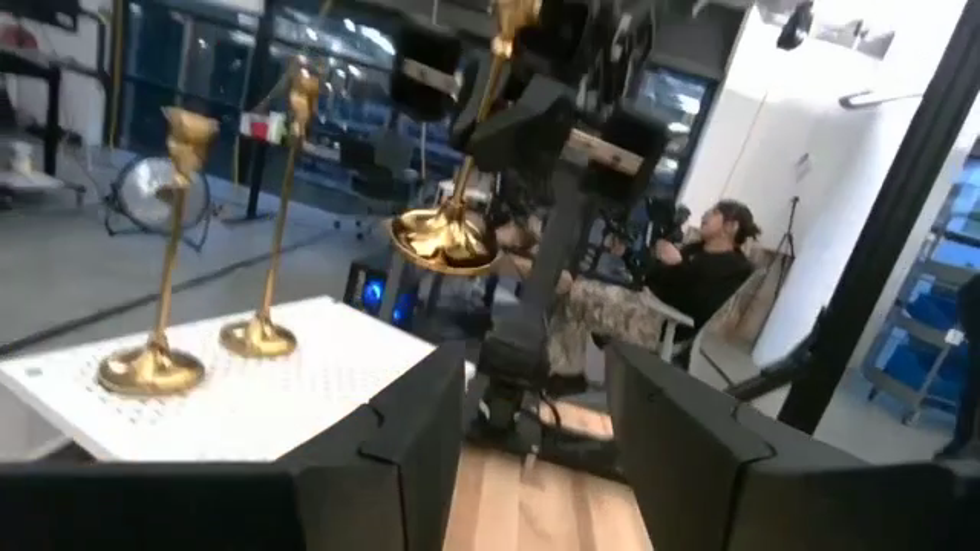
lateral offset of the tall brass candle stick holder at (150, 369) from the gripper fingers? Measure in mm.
left 268 millimetres
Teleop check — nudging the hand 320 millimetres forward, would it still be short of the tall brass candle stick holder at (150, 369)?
no
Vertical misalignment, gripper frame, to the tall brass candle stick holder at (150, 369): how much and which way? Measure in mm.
down 134 millimetres
